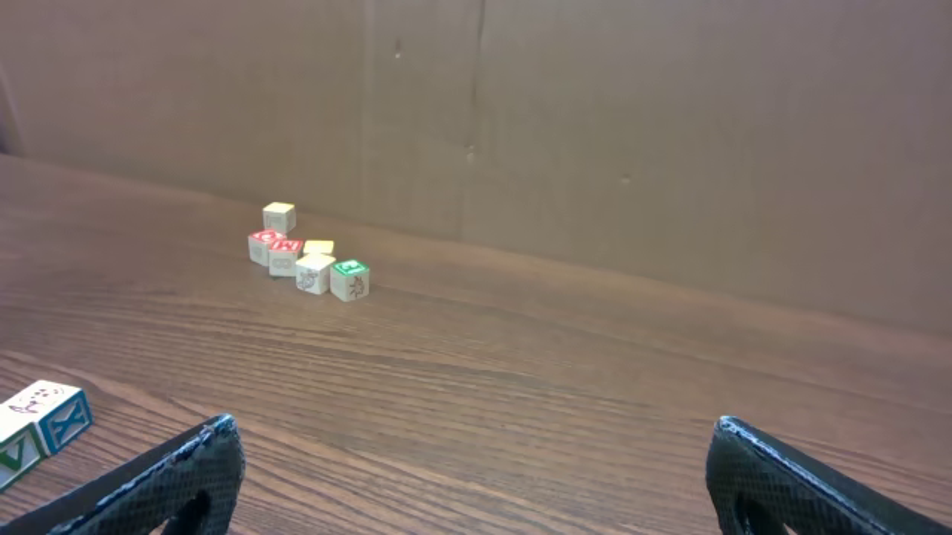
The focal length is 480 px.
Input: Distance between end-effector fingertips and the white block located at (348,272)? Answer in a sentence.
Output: The white block located at (348,272) lies roughly 40.1 centimetres from the fingertips.
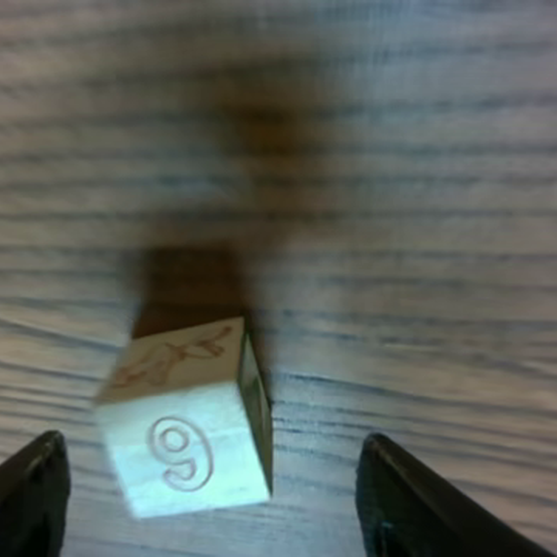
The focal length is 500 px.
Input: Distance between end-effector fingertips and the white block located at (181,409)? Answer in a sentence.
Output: The white block located at (181,409) lies roughly 1.1 centimetres from the fingertips.
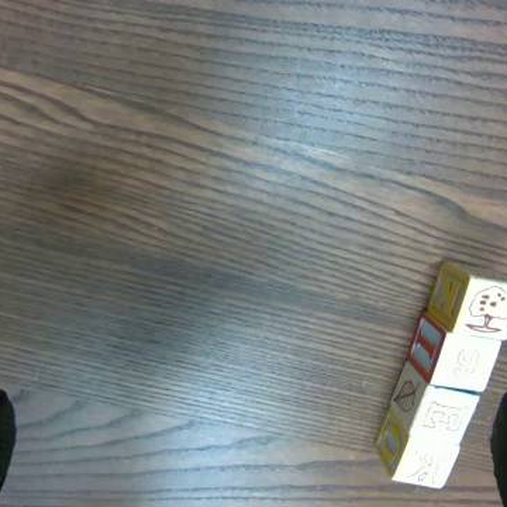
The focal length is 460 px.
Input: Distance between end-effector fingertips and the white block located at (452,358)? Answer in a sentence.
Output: The white block located at (452,358) lies roughly 17.1 centimetres from the fingertips.
